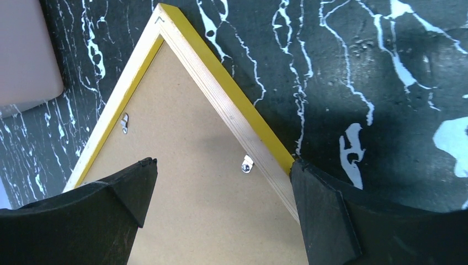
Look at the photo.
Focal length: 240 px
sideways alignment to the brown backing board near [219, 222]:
Left: 5 millimetres.
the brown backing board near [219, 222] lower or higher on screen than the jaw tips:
Lower.
